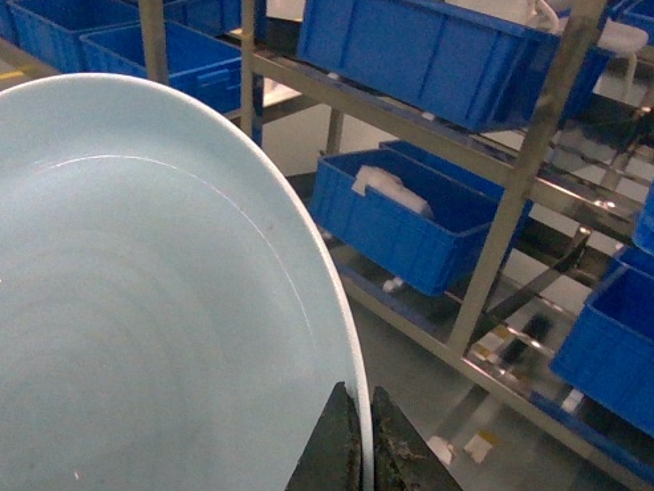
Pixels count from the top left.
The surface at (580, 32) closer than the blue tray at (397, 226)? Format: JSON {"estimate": true}
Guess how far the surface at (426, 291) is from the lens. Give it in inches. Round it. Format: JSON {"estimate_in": 48}
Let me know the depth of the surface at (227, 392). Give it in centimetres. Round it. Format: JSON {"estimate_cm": 12}
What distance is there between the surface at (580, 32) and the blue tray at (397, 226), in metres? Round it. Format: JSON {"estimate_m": 0.57}
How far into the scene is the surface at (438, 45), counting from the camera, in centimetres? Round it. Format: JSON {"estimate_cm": 95}
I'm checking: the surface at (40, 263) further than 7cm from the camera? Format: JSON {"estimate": true}
